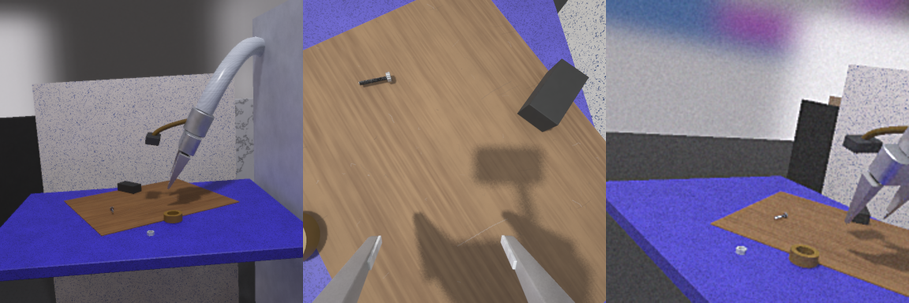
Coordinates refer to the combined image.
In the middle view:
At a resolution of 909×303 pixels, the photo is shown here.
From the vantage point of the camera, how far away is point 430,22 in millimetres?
221

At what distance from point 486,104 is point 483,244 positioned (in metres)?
0.17

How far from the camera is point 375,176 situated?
0.568ft

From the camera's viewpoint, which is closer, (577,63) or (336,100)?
(336,100)

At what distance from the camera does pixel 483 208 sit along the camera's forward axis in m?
0.19

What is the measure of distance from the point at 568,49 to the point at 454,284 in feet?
1.13

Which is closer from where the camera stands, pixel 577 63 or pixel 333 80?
pixel 333 80

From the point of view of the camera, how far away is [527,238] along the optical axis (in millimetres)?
189

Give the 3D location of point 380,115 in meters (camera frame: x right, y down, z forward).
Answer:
(-0.091, -0.045, 0.186)

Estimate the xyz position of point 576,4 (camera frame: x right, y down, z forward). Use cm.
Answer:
(33.0, -40.2, 46.8)

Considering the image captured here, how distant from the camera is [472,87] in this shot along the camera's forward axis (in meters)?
0.21

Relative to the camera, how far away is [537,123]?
208 millimetres

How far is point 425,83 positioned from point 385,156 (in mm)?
106

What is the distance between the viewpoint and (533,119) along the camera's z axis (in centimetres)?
20.6

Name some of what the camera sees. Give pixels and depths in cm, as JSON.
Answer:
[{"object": "box", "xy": [553, 96], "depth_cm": 19.6}, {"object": "bolt", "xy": [377, 79], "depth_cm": 18.6}]

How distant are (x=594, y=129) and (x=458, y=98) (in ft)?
0.61

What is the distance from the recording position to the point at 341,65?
0.622 feet
